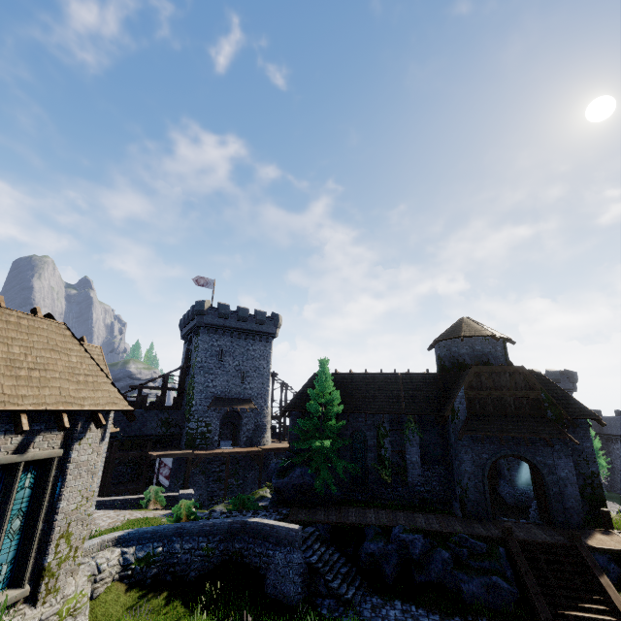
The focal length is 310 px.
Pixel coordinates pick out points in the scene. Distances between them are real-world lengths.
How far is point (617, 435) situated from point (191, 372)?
198 feet

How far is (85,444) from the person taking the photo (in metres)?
11.0

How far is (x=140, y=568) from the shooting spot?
13359 millimetres

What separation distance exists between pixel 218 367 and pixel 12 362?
2934 cm

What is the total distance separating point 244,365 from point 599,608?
113ft

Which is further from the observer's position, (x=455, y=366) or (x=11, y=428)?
(x=455, y=366)

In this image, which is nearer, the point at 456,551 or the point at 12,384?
the point at 12,384

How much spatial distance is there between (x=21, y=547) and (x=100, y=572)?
4.47 meters

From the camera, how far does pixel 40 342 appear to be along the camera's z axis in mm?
10797

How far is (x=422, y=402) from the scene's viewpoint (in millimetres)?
23719

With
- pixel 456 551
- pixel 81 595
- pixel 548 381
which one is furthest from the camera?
pixel 548 381

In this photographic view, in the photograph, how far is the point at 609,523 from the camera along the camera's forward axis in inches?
681

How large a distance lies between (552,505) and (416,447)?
7.89 m

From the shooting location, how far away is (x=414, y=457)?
22516 mm

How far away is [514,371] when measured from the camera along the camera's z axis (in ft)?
66.4

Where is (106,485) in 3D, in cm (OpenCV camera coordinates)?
(-1880, 1612, 2858)

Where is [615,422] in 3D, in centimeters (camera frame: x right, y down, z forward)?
(4438, 1630, 4516)

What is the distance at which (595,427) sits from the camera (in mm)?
48719

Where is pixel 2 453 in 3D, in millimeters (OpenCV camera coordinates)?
(-8720, 4051, 8789)

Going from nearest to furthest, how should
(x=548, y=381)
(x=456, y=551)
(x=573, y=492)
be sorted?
(x=456, y=551)
(x=573, y=492)
(x=548, y=381)

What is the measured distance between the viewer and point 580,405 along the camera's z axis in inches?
844

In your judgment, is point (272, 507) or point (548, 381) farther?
point (548, 381)

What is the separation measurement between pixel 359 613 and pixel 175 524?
30.0ft
